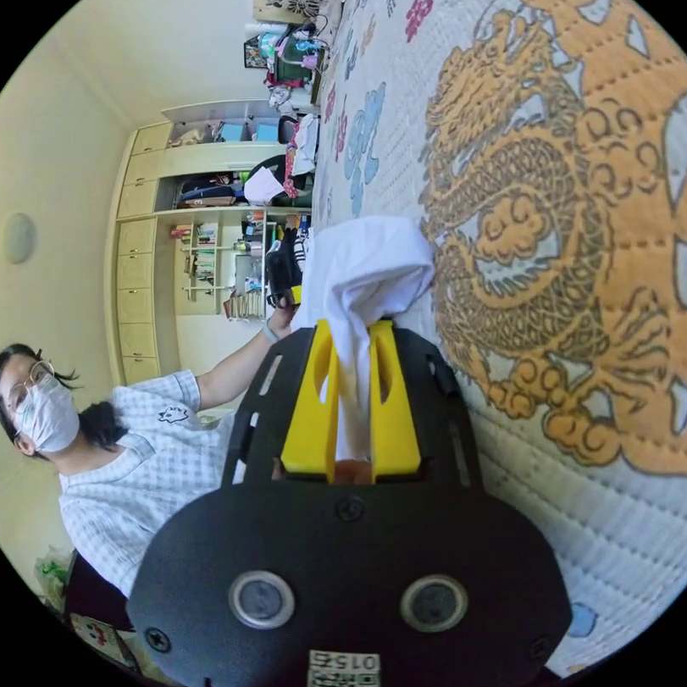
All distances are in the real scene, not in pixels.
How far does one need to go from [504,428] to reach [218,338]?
127.17 inches

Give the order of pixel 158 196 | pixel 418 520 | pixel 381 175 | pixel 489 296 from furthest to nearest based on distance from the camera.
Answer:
pixel 158 196
pixel 381 175
pixel 489 296
pixel 418 520

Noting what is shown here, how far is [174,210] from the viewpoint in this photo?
2041mm

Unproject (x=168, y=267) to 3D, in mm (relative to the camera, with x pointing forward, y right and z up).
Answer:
(2475, -2252, 927)

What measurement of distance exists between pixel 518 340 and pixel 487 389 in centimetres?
2.1

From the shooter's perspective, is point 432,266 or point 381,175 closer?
point 432,266

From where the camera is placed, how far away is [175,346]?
9.039 ft

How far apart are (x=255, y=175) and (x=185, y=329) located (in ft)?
7.072

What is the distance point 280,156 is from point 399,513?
2293 mm

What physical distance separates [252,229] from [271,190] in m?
0.966

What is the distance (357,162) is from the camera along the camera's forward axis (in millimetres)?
214

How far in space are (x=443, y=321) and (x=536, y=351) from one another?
1.90 inches

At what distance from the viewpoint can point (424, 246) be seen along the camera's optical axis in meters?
0.103

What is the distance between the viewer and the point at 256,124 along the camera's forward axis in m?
1.995

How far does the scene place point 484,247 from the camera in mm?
68

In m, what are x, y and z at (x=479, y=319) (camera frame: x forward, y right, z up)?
(0.075, 0.048, 0.008)

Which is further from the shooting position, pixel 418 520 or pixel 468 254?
pixel 468 254

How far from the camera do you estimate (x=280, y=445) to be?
2.59 inches

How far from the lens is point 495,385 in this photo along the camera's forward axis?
0.068 m

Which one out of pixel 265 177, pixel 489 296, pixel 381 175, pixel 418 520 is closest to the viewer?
pixel 418 520

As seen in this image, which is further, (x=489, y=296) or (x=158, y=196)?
(x=158, y=196)

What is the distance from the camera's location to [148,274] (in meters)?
2.179

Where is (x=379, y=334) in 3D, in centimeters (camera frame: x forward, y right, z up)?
(11.0, 1.7, 0.4)
